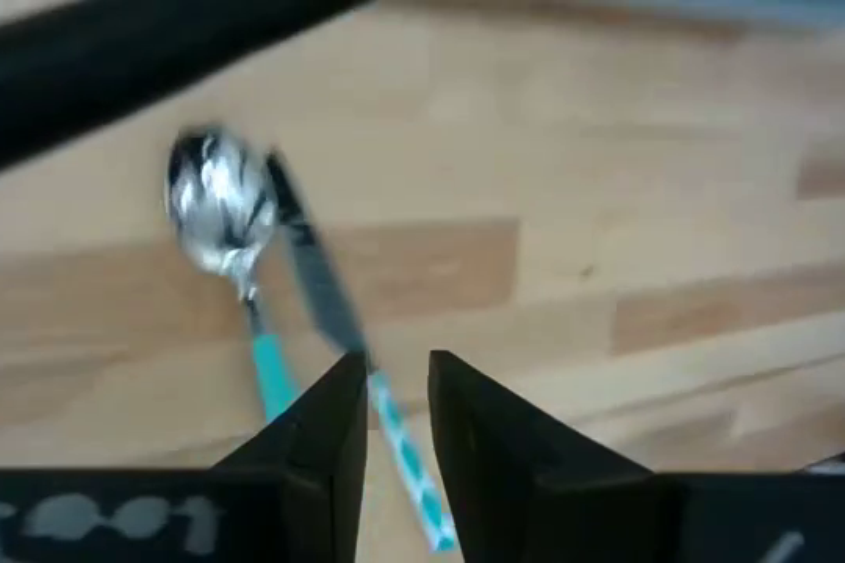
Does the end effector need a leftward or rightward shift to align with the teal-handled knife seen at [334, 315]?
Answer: Left.
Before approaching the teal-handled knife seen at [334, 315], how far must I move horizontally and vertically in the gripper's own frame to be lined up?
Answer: 0.024 metres to the left, 0.055 metres down.
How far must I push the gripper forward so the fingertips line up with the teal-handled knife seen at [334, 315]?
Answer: 0.159 metres.
